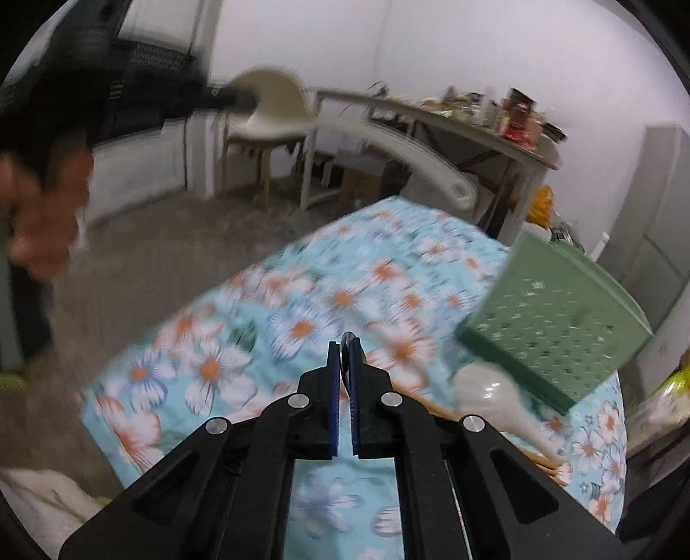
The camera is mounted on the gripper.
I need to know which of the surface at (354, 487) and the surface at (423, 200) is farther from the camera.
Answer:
the surface at (423, 200)
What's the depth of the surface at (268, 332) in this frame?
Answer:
~0.223 m
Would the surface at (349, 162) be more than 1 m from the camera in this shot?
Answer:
yep
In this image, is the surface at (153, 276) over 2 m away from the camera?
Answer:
nope
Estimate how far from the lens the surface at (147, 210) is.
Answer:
~1.306 m
